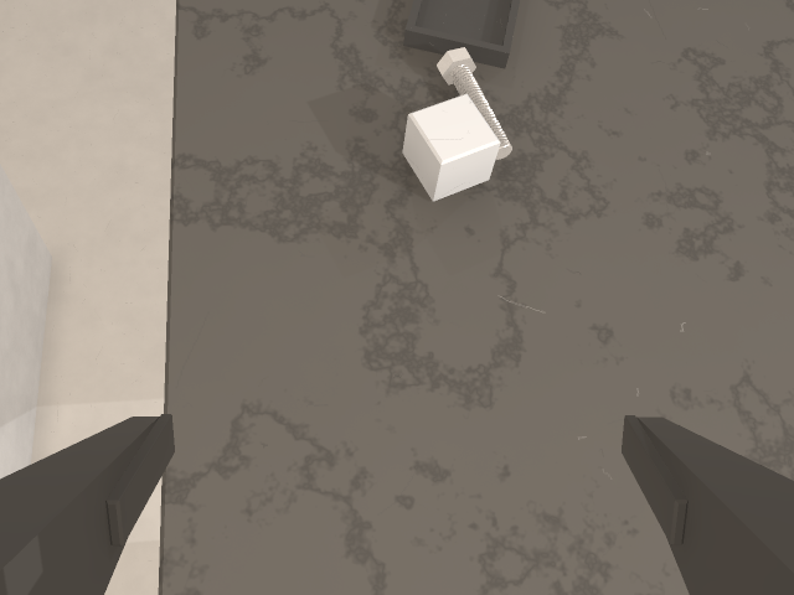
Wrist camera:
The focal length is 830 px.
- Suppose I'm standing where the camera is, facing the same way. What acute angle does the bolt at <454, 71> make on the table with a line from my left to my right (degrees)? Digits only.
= 69
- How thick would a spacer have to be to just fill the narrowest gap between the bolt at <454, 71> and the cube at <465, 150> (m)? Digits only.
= 0.006
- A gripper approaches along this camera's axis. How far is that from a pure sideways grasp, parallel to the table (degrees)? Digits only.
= 62
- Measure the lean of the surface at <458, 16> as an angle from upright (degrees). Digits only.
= 90
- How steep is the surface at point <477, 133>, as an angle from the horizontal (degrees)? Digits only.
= 0
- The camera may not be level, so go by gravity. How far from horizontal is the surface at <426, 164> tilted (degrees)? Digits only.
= 90
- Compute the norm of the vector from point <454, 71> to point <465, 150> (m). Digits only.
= 0.075
